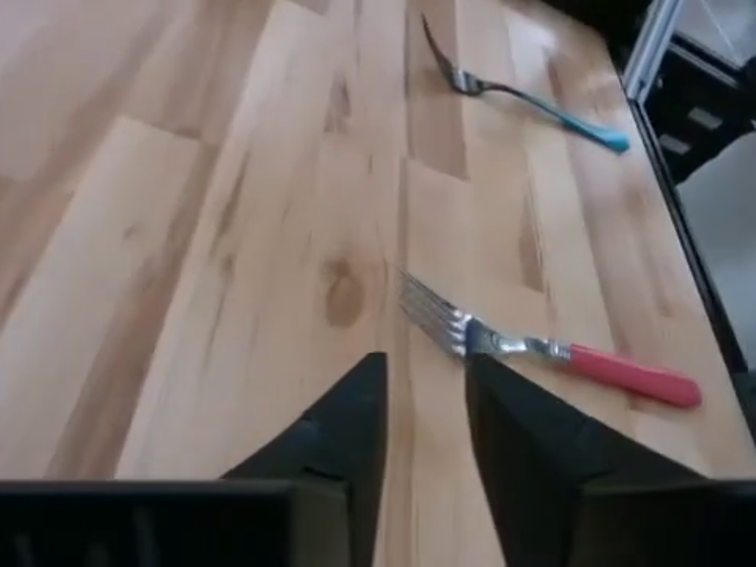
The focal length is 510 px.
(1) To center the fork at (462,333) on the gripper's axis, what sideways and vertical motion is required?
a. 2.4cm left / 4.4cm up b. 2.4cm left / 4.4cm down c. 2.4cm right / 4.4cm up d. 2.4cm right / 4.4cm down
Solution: d.
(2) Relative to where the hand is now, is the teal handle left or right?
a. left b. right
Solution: b.
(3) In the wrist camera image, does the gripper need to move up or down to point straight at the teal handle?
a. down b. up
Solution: b.
